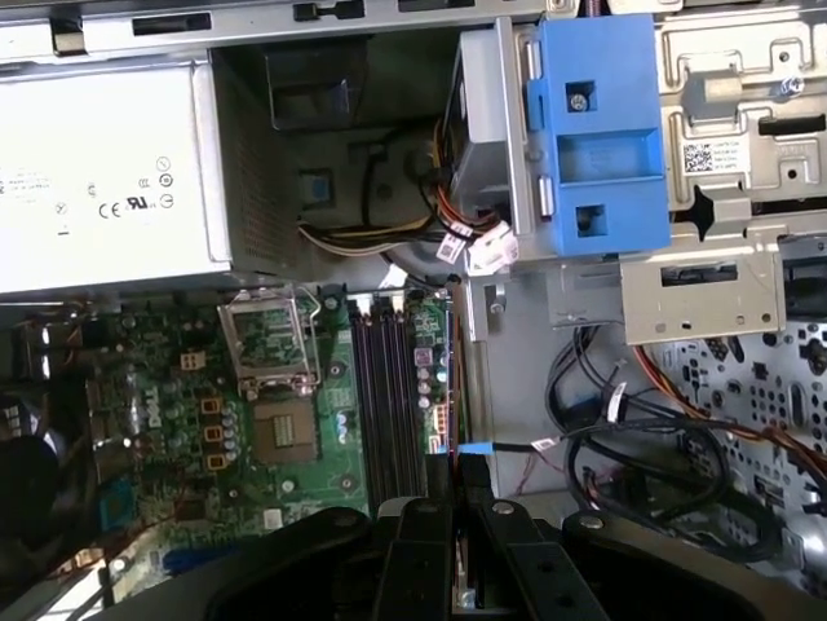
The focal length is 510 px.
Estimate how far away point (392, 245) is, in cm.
33.3
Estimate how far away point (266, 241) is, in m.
0.240
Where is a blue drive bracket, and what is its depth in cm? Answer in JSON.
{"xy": [592, 100], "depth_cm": 17.7}
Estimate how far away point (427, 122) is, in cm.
33.0
